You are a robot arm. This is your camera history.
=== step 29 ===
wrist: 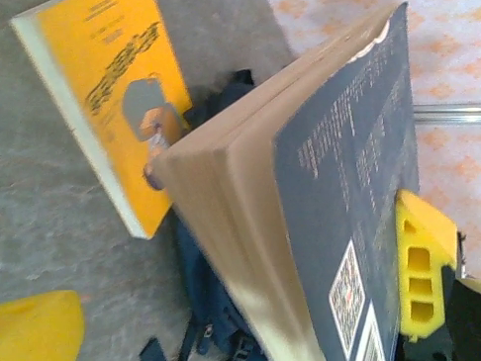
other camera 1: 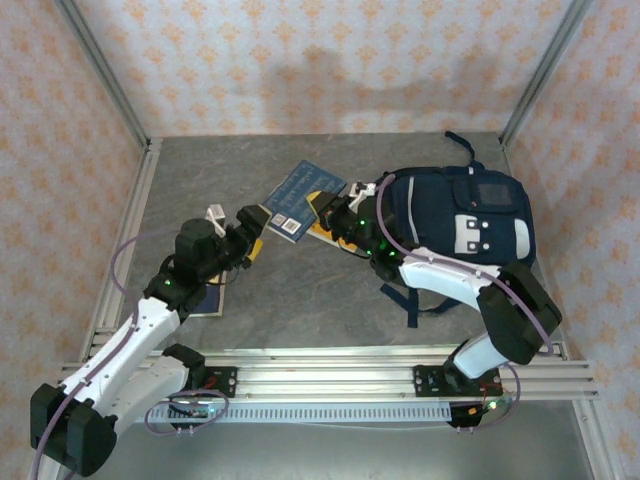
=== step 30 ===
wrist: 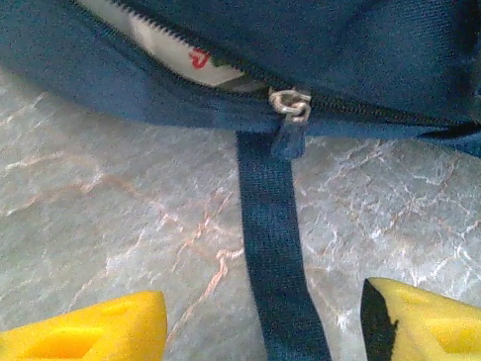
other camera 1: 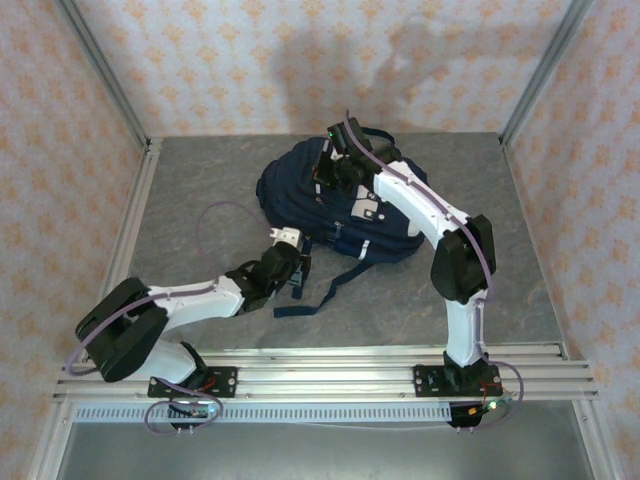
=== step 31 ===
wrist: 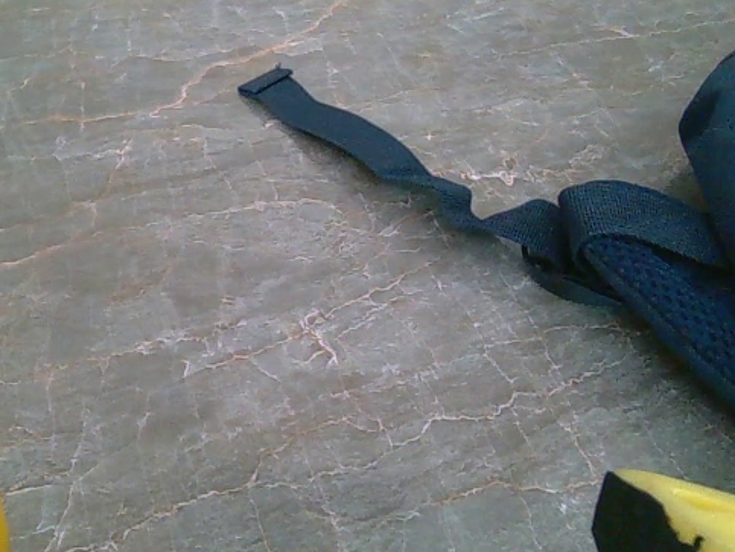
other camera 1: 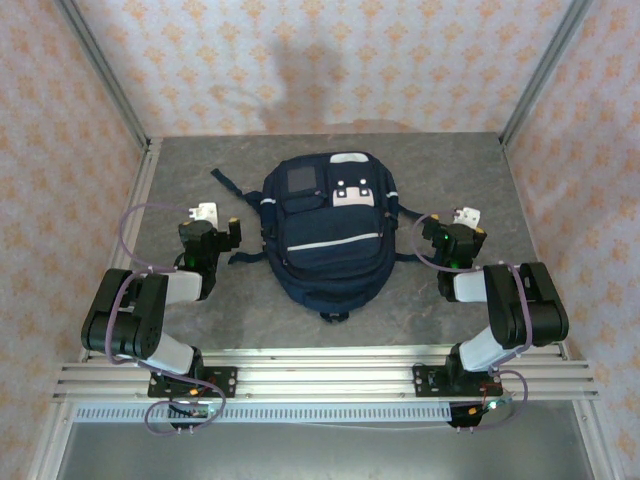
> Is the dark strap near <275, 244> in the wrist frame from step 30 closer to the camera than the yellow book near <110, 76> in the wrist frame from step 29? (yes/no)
yes
